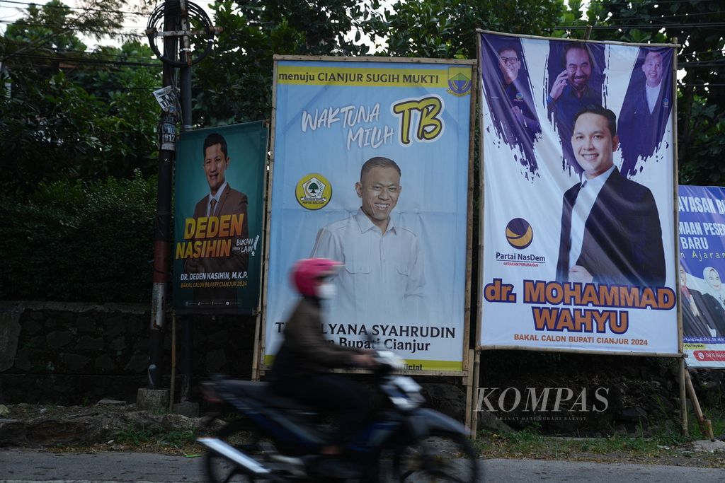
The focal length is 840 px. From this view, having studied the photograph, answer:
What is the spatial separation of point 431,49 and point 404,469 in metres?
9.82

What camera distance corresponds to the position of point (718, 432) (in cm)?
949

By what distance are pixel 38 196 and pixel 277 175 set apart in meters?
5.34

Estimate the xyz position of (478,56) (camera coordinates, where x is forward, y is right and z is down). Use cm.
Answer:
(924, 128, -205)

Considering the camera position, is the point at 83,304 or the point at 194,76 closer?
the point at 83,304

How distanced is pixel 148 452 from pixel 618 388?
590cm

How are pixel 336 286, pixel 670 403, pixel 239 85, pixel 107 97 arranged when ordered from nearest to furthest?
pixel 336 286 → pixel 670 403 → pixel 239 85 → pixel 107 97

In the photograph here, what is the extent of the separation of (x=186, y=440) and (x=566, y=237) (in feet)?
14.9

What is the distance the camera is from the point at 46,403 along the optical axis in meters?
10.8

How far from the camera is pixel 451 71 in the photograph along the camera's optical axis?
30.0 ft

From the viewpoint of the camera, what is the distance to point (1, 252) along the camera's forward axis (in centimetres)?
1123

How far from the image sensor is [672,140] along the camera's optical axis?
9.45 metres

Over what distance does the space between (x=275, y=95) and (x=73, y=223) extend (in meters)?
3.87

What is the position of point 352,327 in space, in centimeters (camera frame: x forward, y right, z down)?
(891, -11, 92)

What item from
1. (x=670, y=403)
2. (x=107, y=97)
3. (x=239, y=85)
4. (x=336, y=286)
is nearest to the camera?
(x=336, y=286)

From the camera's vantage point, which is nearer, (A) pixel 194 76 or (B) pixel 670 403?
(B) pixel 670 403

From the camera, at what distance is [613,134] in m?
9.36

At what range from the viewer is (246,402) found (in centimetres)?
514

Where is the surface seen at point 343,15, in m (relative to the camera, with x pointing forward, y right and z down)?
(13.58, -0.30, -3.67)

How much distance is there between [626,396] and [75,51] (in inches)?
489

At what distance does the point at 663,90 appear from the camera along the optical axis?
31.2ft

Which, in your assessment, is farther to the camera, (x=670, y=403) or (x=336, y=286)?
(x=670, y=403)

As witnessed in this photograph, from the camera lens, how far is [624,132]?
9.39 meters
